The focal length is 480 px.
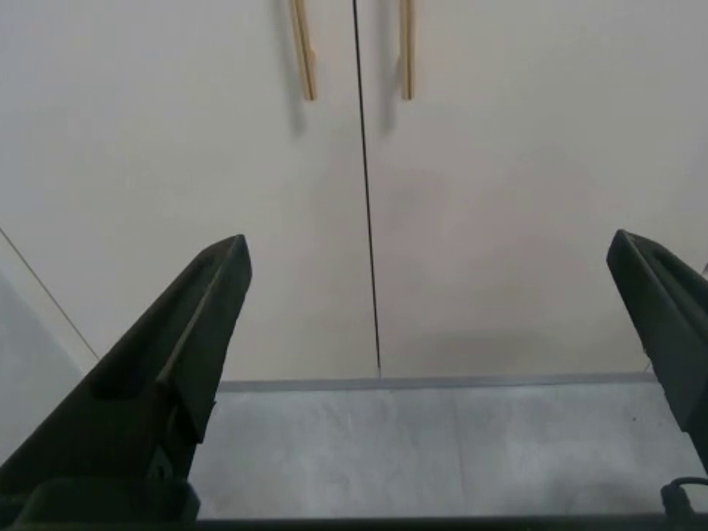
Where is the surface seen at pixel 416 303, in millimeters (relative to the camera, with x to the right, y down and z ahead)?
(74, 43, 557)

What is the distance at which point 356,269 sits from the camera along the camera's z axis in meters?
0.52

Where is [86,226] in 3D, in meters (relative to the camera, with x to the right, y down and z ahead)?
(-0.265, -0.039, 0.503)

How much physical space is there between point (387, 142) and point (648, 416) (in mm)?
639

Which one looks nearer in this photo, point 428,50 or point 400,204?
point 428,50

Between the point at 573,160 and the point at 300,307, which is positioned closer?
the point at 573,160

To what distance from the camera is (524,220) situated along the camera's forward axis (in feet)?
1.54

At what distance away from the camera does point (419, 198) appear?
0.46m

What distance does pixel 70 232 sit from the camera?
0.51 m

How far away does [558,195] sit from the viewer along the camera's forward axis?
0.45 metres

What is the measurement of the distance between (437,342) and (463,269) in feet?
0.43

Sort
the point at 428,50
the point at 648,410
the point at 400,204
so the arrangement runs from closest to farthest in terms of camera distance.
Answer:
1. the point at 428,50
2. the point at 400,204
3. the point at 648,410

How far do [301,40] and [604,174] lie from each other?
0.29 metres

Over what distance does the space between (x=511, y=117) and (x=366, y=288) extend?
0.24 metres

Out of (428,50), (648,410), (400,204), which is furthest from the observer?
(648,410)

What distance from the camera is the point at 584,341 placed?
1.962 feet

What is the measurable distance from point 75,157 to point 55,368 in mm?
331

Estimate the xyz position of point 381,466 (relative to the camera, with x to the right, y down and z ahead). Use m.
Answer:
(0.041, 0.295, 0.702)

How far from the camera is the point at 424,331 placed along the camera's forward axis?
0.59m

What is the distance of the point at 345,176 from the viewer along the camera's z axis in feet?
1.45

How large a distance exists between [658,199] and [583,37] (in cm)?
19.2

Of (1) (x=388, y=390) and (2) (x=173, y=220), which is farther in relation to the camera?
(1) (x=388, y=390)

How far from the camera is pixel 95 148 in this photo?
0.44 meters
